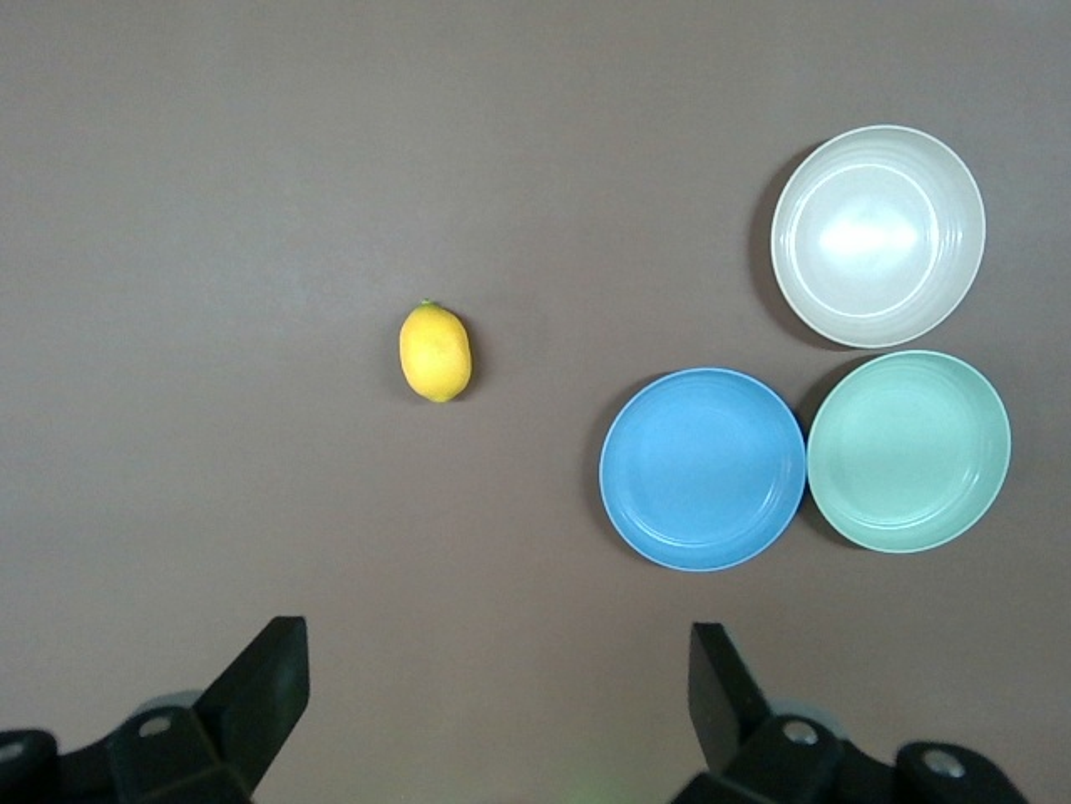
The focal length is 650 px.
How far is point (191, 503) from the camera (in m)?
0.64
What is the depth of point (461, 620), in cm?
66.0
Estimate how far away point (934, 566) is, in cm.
65.8
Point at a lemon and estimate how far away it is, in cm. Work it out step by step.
Pixel: (435, 350)
Opposite edges: (435, 304), (435, 402)
Apparent span = 402 - 304 = 98 px
True span: about 8.7 cm
Distance from the camera = focal length * true span / apparent span = 650 * 8.7 / 98 = 57.7 cm
